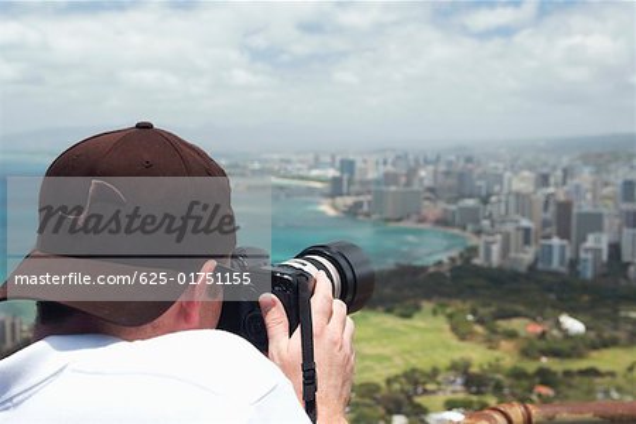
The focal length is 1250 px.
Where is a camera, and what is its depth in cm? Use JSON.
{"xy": [293, 283], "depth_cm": 110.0}
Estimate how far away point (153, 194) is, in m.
0.98
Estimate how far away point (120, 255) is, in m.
0.99
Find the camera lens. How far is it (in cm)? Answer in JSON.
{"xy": [341, 270], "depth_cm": 123.6}
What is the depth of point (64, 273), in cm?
96.8
